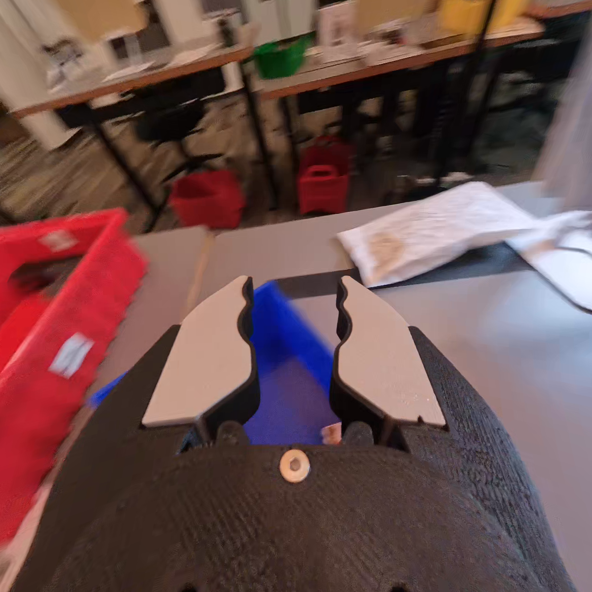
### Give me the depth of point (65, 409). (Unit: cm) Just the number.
30.5

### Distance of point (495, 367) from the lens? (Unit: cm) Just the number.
28.7

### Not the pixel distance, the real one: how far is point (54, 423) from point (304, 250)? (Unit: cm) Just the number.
41.4

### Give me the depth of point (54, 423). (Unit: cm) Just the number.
29.1

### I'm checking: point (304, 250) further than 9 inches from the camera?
Yep

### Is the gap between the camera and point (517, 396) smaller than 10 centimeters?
Nope

